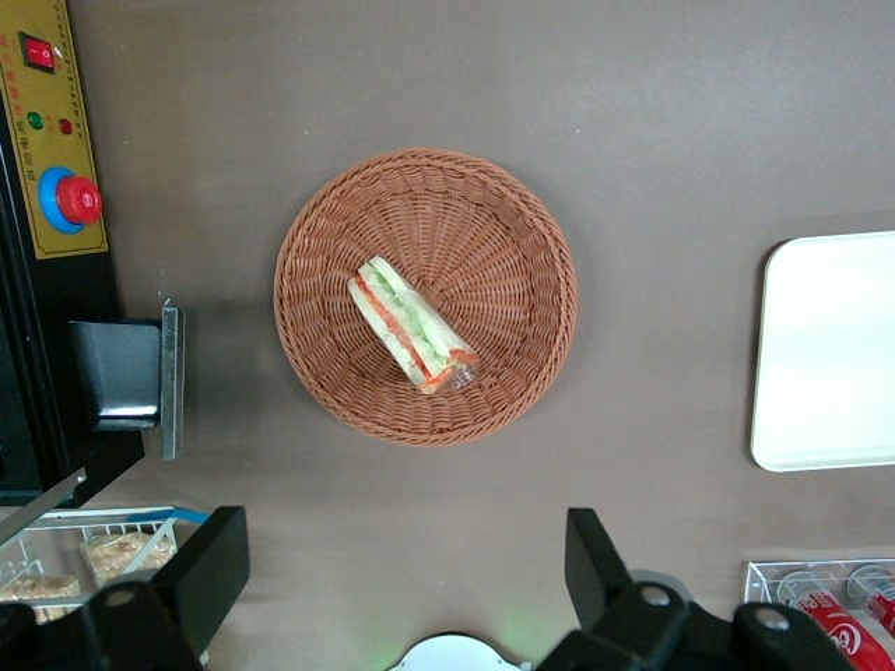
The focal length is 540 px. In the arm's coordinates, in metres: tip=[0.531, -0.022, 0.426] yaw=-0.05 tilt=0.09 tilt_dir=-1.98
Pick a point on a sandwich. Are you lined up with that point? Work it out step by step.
Sandwich: at (430, 352)
Spot straight below the gripper: (449, 294)
Error right in the image ≈ -0.015 m
Error up in the image ≈ -0.035 m
Image right, in the arm's axes = (cos(yaw), sin(yaw)) = (cos(-0.05), sin(-0.05)) = (0.999, -0.050)
Image up, in the arm's axes = (-sin(yaw), cos(yaw)) = (0.050, 0.999)
Move = error right * image right + error up * image up = -0.015 * (0.999, -0.050) + (-0.035) * (0.050, 0.999) = (-0.017, -0.034) m
New position = tip + move = (0.531, -0.022) + (-0.017, -0.034) = (0.514, -0.056) m
Distance to move = sqrt((-0.017)^2 + (-0.034)^2) = 0.038 m
Lined up (within 0.02 m)? 0.038 >= 0.02, so no
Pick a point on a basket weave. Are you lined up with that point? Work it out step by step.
Basket weave: at (449, 217)
Spot straight below the gripper: (449, 294)
Error right in the image ≈ 0.000 m
Error up in the image ≈ 0.077 m
Image right, in the arm's axes = (cos(yaw), sin(yaw)) = (cos(-0.05), sin(-0.05)) = (0.999, -0.050)
Image up, in the arm's axes = (-sin(yaw), cos(yaw)) = (0.050, 0.999)
Move = error right * image right + error up * image up = 0.000 * (0.999, -0.050) + 0.077 * (0.050, 0.999) = (0.004, 0.077) m
New position = tip + move = (0.531, -0.022) + (0.004, 0.077) = (0.535, 0.055) m
Distance to move = sqrt(0.004^2 + 0.077^2) = 0.077 m
Lined up (within 0.02 m)? 0.077 >= 0.02, so no
